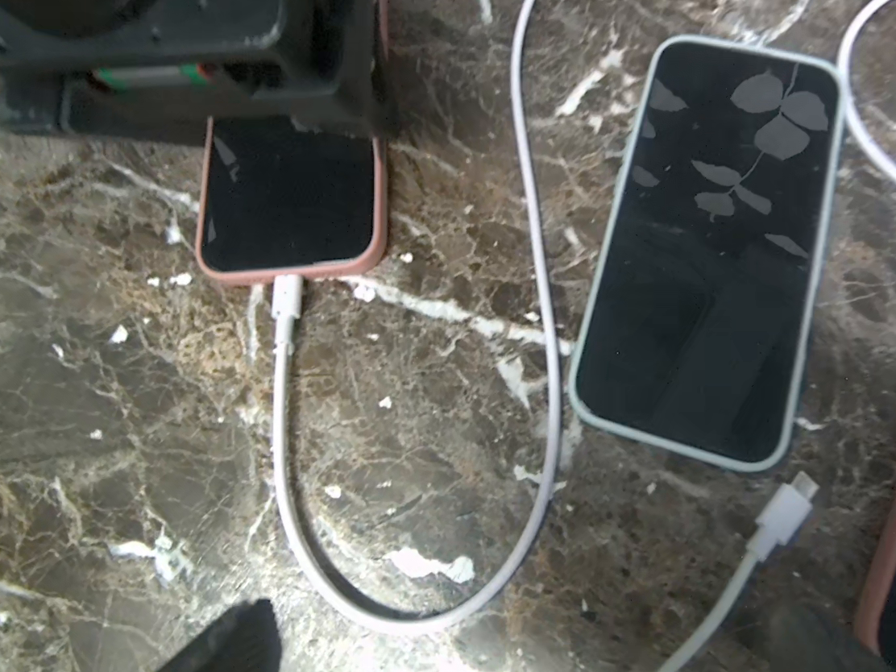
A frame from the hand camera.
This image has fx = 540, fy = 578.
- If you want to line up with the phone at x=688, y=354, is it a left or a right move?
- I'd say right.
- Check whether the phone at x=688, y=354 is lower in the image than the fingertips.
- No.
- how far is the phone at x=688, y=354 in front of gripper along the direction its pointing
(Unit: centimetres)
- Around 9.6 cm to go.
